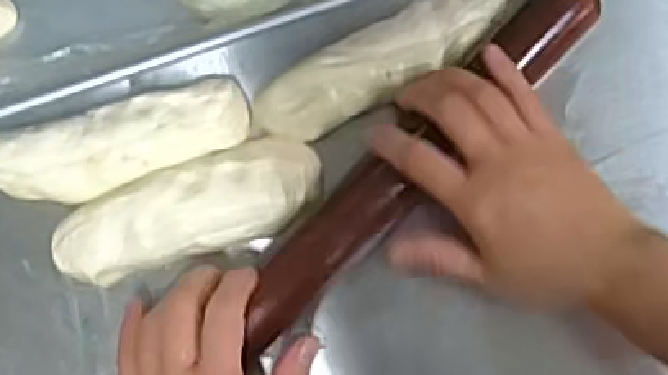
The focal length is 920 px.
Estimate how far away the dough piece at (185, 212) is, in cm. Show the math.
Edges: (52, 261), (320, 167)
Actual size ≈ 16.5 cm
Apparent size = √((320 - 52)² + (261 - 167)²) = 284 px
Distance from the camera = focal length × actual size / apparent size = 920 × 16.5 / 284 = 53.5 cm
